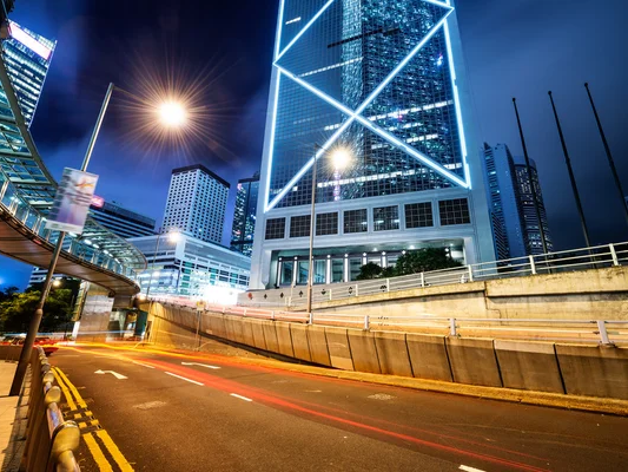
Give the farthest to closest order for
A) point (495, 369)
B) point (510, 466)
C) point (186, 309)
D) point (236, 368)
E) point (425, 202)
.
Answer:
point (425, 202)
point (186, 309)
point (236, 368)
point (495, 369)
point (510, 466)

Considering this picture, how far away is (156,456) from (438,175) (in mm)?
60158

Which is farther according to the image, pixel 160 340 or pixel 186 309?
pixel 160 340

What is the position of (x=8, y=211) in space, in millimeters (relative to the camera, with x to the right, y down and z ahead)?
(-14787, -1196, 14751)

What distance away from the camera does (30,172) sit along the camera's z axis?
58.8 feet

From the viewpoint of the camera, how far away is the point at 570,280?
41.1 feet

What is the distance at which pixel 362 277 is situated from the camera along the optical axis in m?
47.8

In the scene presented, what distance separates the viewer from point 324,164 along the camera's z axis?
69.0 metres

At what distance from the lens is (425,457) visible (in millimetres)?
4144

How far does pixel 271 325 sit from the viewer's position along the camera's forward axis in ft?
54.6

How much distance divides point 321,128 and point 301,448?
7364 cm

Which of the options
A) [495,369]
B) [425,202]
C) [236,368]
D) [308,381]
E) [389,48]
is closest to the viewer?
[495,369]

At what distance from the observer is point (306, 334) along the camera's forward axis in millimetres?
14090

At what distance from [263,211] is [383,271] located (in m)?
35.9

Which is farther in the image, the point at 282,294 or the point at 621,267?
the point at 282,294

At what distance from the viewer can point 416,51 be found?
222 ft

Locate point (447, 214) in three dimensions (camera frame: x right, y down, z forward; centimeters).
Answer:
(2506, -415, 5293)

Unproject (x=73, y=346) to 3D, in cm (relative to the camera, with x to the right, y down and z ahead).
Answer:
(-2771, 1272, 3480)

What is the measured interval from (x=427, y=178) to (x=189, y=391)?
187ft

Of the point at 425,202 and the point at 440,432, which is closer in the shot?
the point at 440,432

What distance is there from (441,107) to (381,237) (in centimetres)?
3126

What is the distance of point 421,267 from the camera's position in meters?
39.1

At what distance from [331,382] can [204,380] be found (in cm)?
454
